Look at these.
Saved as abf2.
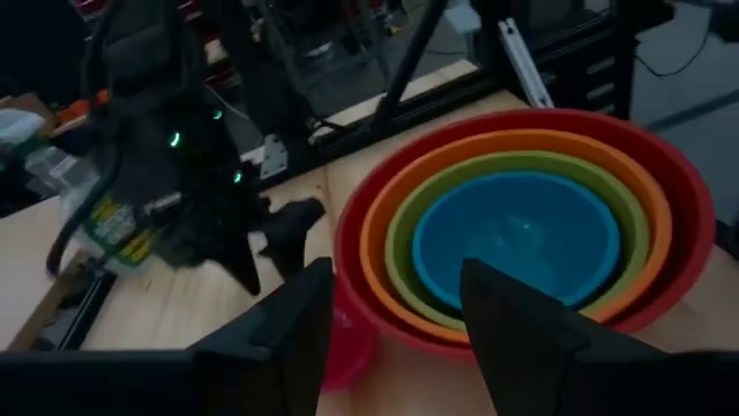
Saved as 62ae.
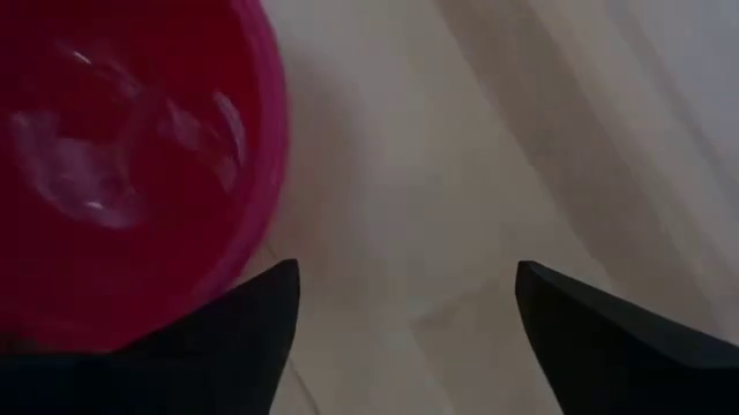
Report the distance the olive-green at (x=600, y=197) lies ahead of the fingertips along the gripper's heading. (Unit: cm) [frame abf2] approx. 18.4 centimeters
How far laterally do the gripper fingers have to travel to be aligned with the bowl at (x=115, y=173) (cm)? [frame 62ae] 10.1 centimeters to the left
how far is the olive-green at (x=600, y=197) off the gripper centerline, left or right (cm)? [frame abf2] 17.0 centimeters to the right
